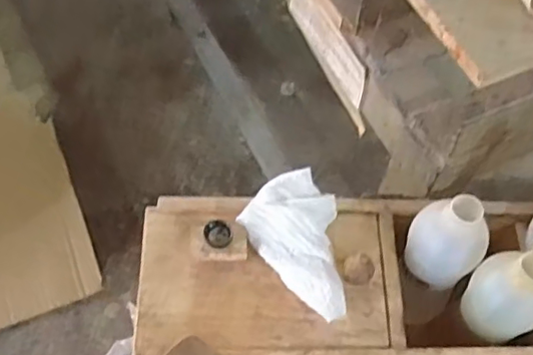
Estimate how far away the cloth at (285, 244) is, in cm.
63.3
